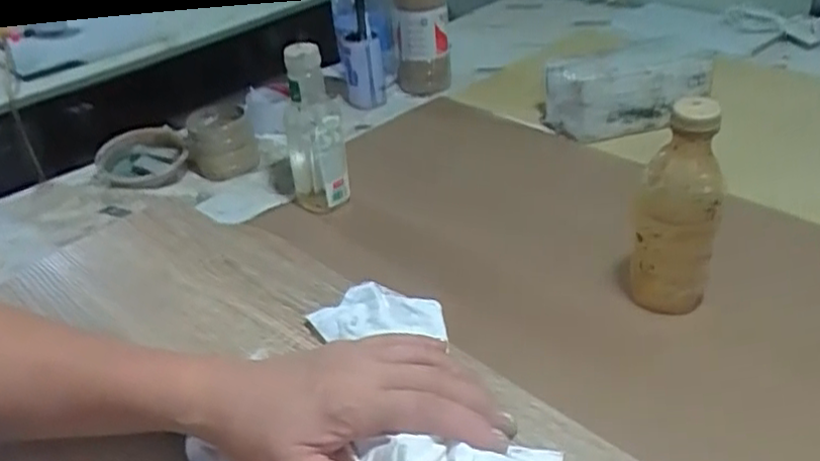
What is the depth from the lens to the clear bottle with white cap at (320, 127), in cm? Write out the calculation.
Opposite edges: (303, 42), (325, 213)
Physical size parallel to the image plane ≈ 20.8 cm
Size in the image = √((325 - 303)² + (213 - 42)²) = 172 px
Focal length ≈ 690 px
Depth = focal length × physical size / size in the image = 690 × 20.8 / 172 = 83.4 cm
